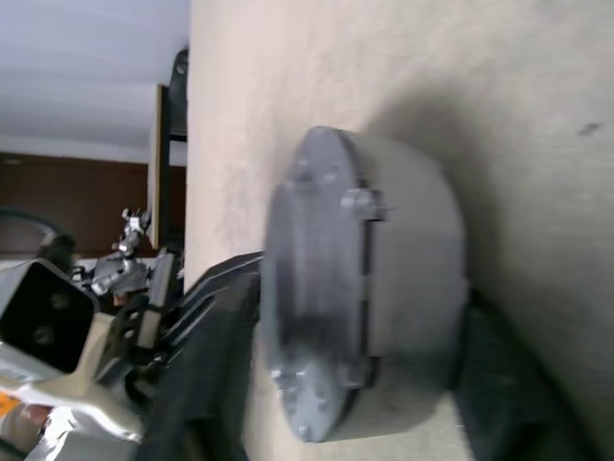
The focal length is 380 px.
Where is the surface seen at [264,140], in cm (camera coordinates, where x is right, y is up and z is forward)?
(-2.5, 6.0, 25.2)

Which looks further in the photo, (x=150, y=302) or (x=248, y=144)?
(x=248, y=144)

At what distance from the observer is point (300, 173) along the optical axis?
0.329ft

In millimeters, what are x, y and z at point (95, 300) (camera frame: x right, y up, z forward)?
(-97, -32, 177)

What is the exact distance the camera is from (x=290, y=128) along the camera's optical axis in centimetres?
21.0

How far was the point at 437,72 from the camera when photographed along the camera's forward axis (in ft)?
0.341

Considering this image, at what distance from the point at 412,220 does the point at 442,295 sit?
0.055ft

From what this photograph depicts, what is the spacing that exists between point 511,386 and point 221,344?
51 millimetres

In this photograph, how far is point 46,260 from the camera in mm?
164

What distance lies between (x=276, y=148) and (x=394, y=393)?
0.179 m

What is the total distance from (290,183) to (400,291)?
50 millimetres

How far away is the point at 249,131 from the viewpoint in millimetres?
281

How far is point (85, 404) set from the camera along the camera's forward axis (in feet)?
0.506

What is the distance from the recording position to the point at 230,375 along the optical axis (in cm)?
6.6

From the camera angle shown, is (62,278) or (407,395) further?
(62,278)

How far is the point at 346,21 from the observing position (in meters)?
0.151

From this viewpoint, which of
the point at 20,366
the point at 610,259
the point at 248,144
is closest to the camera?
the point at 610,259

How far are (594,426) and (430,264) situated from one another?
0.151 ft

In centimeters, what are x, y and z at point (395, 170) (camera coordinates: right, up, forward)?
(1.9, 1.2, 7.6)

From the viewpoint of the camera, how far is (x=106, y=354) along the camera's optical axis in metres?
0.161

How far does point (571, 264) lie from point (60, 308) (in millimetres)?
186

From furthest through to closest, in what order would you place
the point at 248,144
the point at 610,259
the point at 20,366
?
the point at 248,144 > the point at 20,366 > the point at 610,259

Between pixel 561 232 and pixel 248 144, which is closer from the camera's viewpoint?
pixel 561 232
